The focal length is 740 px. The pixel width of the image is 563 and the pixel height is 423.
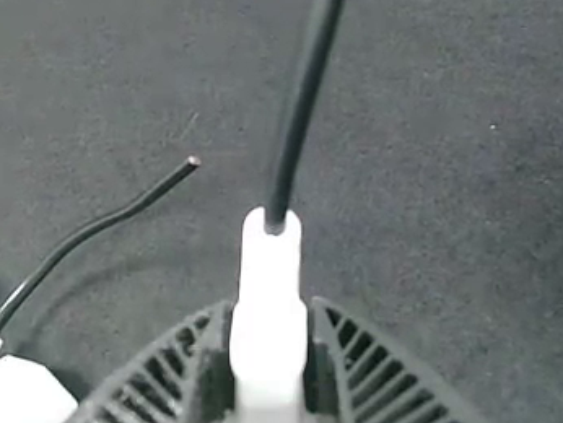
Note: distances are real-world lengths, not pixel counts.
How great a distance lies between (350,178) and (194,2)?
12.4cm

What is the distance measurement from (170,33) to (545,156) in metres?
0.17

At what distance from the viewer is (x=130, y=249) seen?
28.3cm

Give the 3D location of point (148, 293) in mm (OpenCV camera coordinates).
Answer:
(-48, 30, 270)

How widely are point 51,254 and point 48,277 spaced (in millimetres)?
11

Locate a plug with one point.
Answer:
(269,288)

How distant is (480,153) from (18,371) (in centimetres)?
17.1

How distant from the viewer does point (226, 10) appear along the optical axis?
1.032 feet

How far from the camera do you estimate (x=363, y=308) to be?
0.758 ft

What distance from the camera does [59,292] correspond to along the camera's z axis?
0.949ft

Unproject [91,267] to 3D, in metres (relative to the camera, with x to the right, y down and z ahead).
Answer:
(-0.072, 0.022, 0.288)

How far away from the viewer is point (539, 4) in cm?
24.8

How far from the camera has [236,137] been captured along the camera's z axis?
0.929 ft

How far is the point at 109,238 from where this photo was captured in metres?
0.29

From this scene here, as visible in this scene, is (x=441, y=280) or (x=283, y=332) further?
(x=441, y=280)

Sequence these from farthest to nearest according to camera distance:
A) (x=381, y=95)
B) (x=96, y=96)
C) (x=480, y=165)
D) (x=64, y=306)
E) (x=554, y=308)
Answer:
(x=96, y=96)
(x=64, y=306)
(x=381, y=95)
(x=480, y=165)
(x=554, y=308)

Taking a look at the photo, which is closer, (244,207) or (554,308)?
(554,308)

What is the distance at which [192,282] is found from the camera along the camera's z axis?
0.865ft
